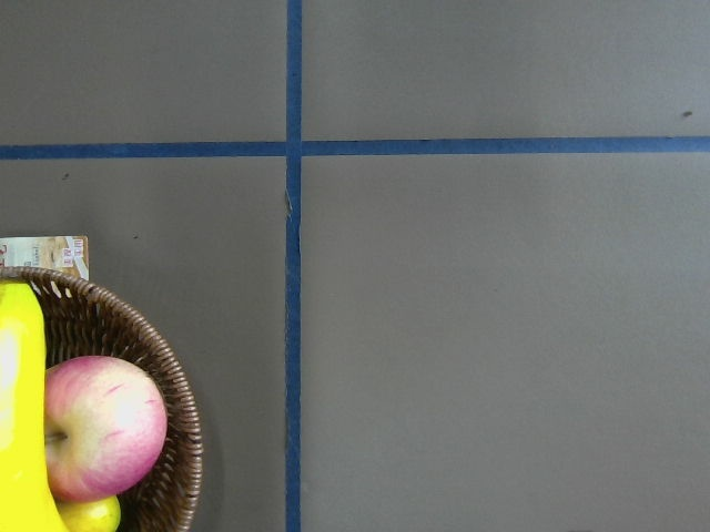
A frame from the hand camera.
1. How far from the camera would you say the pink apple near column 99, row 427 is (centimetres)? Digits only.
27.2
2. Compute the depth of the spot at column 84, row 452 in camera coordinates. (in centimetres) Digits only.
27.0
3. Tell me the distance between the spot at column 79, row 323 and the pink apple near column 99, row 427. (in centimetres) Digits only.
10.0
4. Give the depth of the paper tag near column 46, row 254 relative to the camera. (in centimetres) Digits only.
35.0
